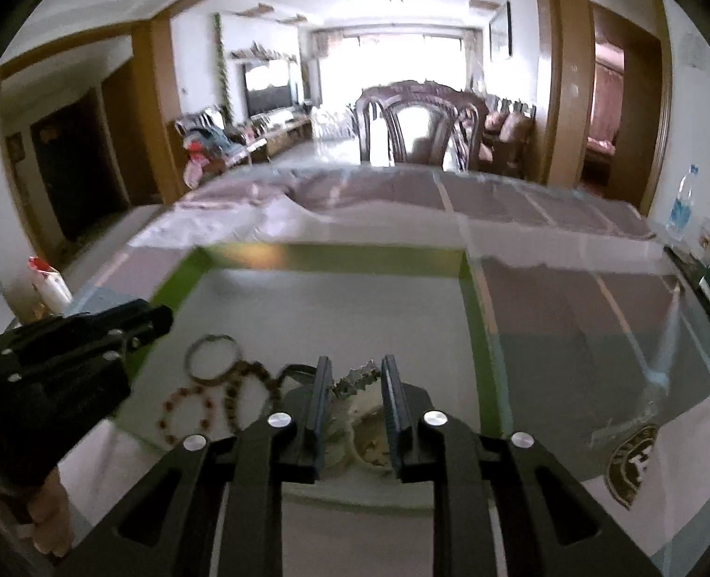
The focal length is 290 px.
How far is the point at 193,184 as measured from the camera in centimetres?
256.6

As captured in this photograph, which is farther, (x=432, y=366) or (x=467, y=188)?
(x=467, y=188)

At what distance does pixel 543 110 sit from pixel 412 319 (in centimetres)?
226.9

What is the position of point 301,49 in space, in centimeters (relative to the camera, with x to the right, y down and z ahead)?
(-102.4, -452.1, 396.1)

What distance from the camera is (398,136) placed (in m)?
0.868

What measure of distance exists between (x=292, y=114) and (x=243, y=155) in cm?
202.5

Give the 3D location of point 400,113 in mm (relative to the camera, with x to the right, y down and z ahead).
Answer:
(149, -581, 821)

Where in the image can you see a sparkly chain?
[358,379]

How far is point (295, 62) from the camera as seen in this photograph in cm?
395.5

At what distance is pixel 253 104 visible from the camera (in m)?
3.382

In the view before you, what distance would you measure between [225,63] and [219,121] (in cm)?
84.4

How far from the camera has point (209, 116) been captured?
2689mm

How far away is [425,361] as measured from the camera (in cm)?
20.9

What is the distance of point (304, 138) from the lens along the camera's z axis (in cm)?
423.2

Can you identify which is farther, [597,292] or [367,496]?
[597,292]

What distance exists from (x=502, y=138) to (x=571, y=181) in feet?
2.532

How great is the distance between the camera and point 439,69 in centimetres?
395.7
